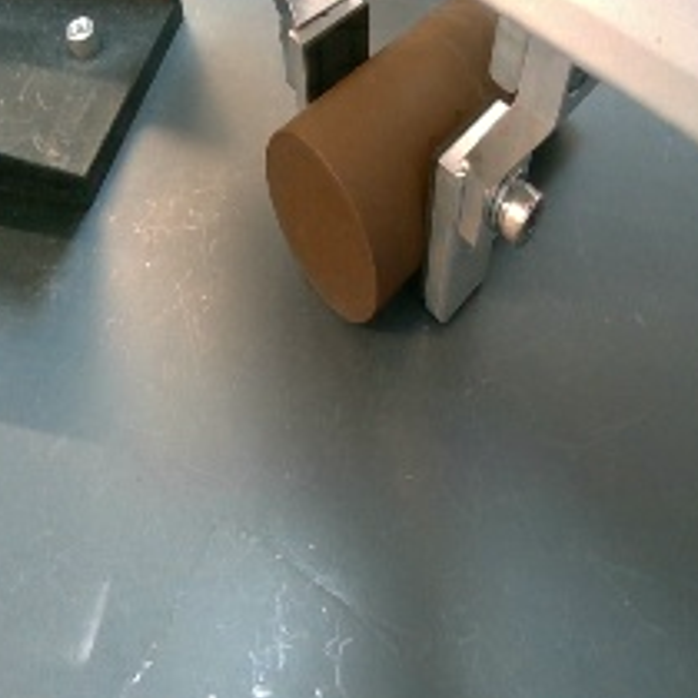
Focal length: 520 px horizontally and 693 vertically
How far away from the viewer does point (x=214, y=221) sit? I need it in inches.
6.1
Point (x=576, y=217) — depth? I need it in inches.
6.0
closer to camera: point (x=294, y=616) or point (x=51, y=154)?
point (x=294, y=616)
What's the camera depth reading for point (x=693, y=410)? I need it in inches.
5.0
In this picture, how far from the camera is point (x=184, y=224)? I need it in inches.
6.1
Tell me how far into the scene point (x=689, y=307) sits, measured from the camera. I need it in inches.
5.5
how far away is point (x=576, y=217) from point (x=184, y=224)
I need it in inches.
4.6
